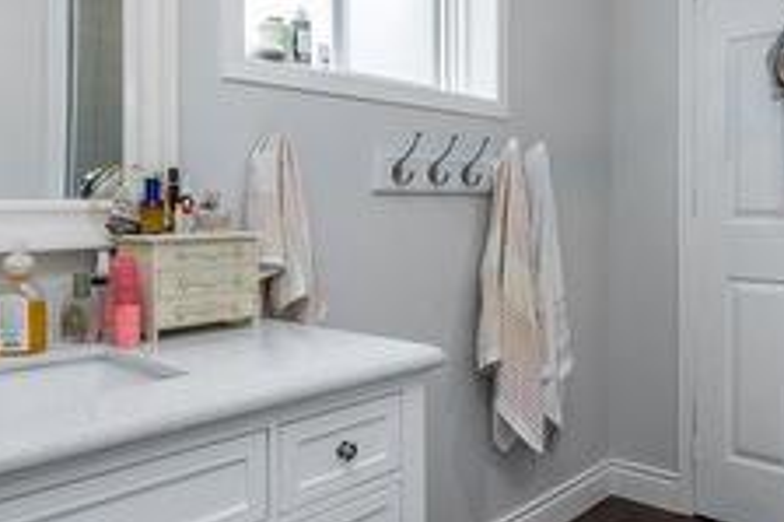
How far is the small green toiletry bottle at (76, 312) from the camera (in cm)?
145.8
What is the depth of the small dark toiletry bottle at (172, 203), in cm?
152.5
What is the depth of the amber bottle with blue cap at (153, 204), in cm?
149.7
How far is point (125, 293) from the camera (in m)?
1.414
